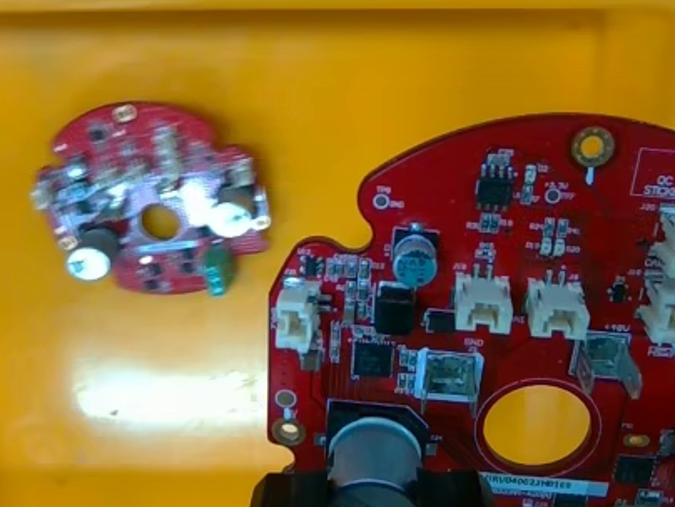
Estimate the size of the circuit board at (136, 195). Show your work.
Actual span ≈ 9.3 cm
Edge pixels: (36, 181), (267, 214)
Apparent span = √((267 − 36)² + (214 − 181)²) = 233 px
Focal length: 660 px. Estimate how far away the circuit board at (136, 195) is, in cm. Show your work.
Distance from the camera = focal length × actual span ÷ apparent span = 660 × 9.3 ÷ 233 = 26.3 cm
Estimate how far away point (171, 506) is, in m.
0.336
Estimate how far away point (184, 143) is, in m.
0.256
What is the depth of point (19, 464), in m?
0.327
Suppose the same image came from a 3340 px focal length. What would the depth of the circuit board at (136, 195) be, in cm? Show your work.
Distance from the camera = focal length × actual span ÷ apparent span = 3340 × 9.3 ÷ 233 = 133.3 cm
